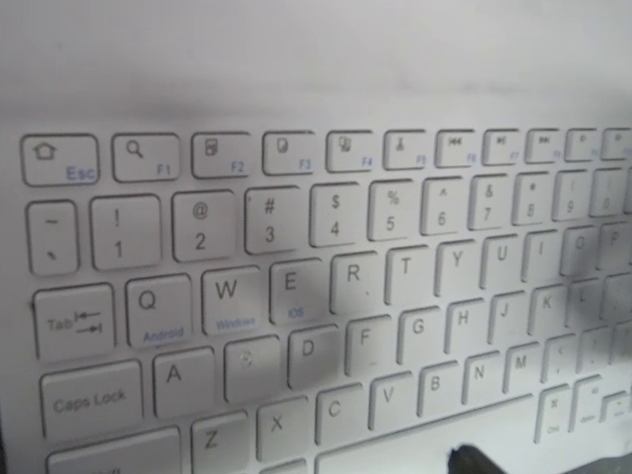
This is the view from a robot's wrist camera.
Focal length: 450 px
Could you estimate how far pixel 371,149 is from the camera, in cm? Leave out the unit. 11.8
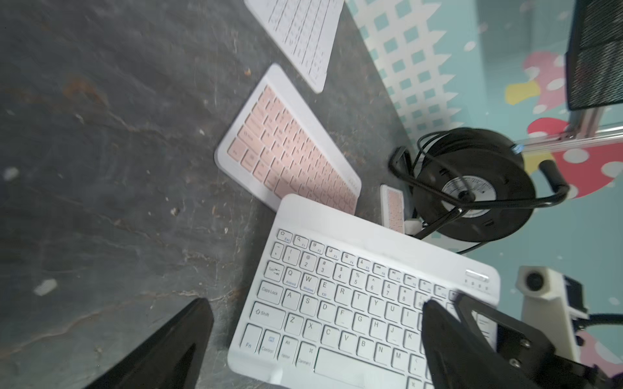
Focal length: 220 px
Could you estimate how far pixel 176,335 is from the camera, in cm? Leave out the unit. 7.6
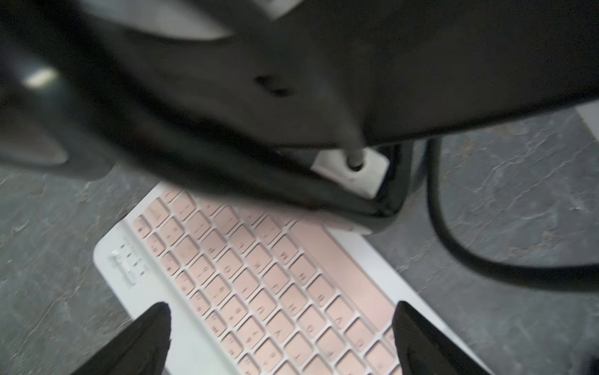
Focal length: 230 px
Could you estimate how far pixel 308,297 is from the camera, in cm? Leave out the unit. 16.0
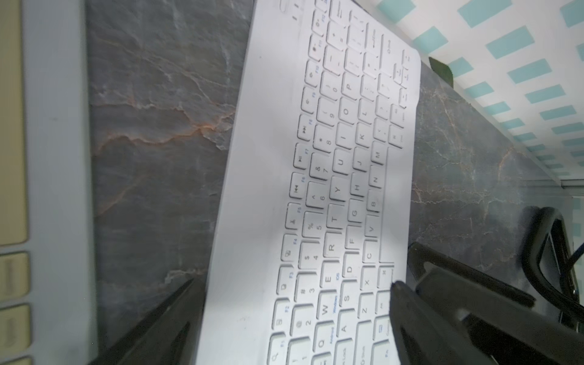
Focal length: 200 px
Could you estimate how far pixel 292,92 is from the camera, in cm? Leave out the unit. 12.0
